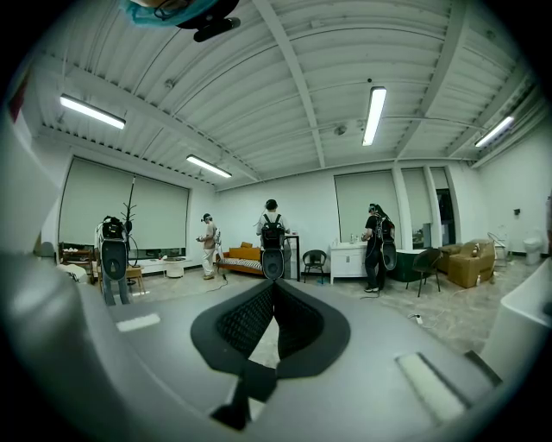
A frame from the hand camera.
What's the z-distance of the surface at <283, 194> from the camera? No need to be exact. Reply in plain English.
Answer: Roughly 12 ft.
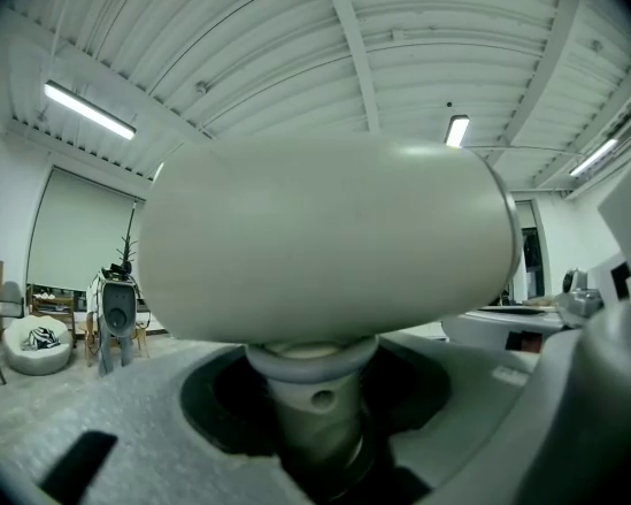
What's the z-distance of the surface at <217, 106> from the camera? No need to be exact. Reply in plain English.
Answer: Roughly 4 ft.
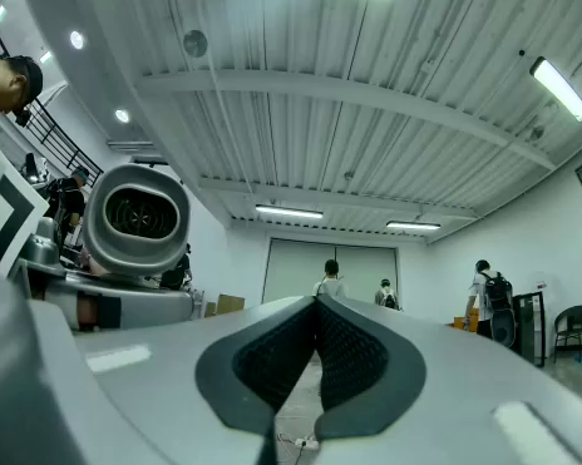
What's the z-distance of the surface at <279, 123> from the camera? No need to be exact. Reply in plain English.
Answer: Roughly 6 ft.
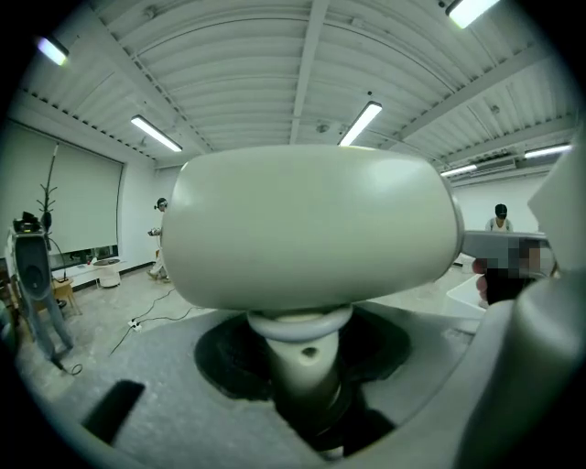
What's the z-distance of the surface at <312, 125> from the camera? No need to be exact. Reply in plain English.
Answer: Roughly 7 ft.
